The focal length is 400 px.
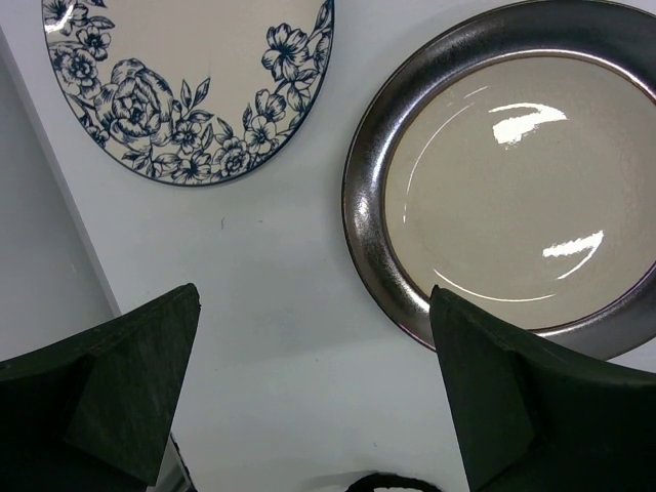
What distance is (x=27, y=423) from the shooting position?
0.065 meters

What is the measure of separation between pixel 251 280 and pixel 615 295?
25.8 centimetres

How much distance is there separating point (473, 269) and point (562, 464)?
22.5cm

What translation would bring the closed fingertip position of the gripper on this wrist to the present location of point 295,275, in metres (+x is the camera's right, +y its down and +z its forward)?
(-0.022, 0.004, 0.169)

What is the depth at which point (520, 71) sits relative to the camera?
248mm

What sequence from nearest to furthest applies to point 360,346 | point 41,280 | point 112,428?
point 112,428 → point 360,346 → point 41,280

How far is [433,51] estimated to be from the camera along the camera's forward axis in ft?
0.758

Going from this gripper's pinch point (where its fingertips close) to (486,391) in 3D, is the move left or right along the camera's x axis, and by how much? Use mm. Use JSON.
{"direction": "right", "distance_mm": 44}

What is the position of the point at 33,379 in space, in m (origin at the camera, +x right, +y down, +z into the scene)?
(-0.050, 0.022, 0.066)

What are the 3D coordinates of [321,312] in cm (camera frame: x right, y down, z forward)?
(-0.8, 5.2, 32.0)

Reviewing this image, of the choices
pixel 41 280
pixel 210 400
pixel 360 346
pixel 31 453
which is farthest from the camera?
pixel 41 280

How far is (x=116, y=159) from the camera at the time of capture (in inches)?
11.90

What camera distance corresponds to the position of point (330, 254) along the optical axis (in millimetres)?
307

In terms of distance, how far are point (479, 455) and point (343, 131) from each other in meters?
0.225

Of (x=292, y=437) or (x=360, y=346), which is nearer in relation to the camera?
(x=360, y=346)

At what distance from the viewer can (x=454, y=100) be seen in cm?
26.0

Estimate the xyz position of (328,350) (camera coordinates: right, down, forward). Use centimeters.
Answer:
(-0.3, 8.4, 32.7)

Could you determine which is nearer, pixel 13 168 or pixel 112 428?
pixel 112 428

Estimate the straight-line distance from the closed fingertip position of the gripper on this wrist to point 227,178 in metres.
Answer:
0.166

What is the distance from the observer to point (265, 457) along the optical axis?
1.215 ft

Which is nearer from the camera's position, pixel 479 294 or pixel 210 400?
pixel 479 294

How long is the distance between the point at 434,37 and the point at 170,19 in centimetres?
18.6

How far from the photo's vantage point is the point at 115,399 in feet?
0.299

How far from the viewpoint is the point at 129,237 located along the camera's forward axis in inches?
13.62

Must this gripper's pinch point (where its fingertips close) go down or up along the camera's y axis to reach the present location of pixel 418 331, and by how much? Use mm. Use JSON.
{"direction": "down", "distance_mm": 41}

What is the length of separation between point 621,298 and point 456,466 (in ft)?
0.604

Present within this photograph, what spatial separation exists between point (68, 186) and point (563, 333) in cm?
40.7
